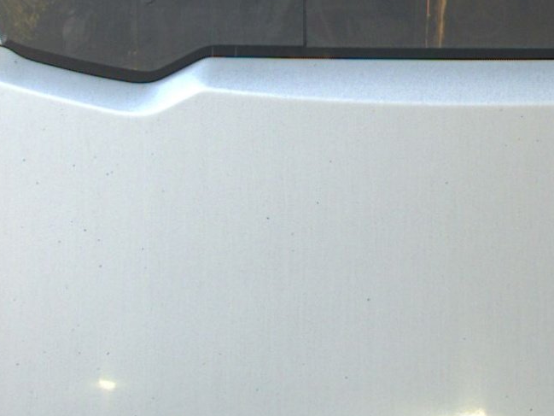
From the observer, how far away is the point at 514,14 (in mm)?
5726

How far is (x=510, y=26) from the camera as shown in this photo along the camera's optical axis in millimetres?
5784

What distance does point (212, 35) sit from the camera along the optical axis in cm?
581

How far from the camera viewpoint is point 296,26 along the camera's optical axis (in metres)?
5.81

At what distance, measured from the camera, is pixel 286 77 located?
615 centimetres

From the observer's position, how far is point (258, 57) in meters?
5.78

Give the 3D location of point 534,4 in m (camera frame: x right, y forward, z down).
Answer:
(0.51, 5.76, -0.40)

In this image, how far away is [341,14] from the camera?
5720 mm

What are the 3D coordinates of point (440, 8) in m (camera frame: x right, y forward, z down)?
(0.32, 5.77, -0.39)

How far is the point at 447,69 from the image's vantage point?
19.1 feet

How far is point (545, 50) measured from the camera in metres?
5.78
